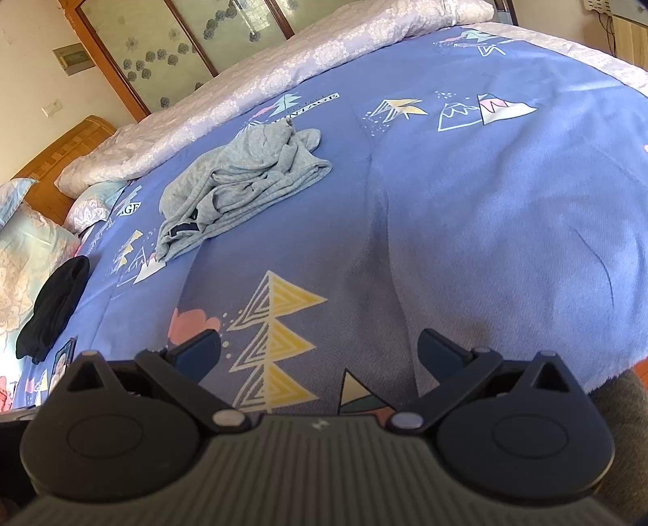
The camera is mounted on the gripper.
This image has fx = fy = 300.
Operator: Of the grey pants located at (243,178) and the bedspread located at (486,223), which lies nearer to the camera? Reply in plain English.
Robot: The bedspread is in front.
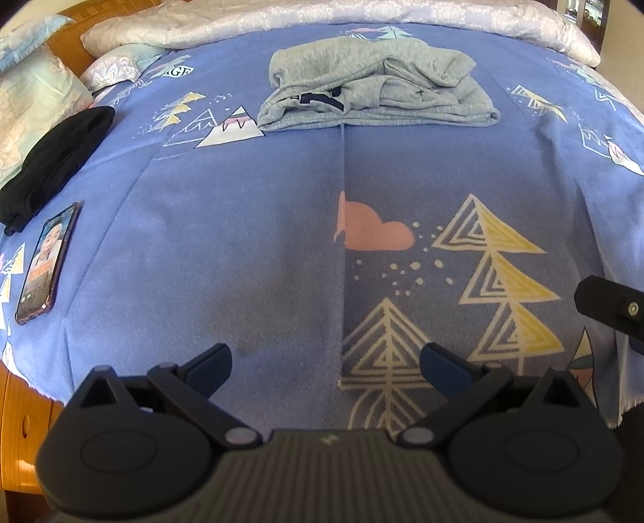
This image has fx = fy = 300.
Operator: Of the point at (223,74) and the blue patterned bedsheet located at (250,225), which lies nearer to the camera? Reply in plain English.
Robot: The blue patterned bedsheet located at (250,225) is in front.
